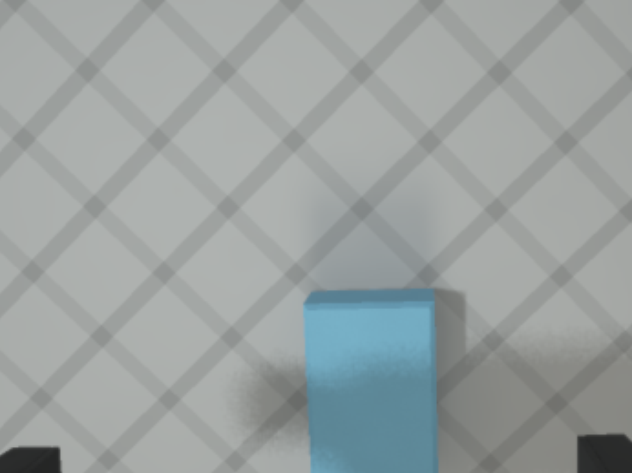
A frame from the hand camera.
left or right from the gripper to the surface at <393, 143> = Right.
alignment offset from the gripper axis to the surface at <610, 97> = 78mm to the right and 79mm up.
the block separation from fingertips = 60mm.
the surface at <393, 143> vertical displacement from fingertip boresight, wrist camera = 66mm up.
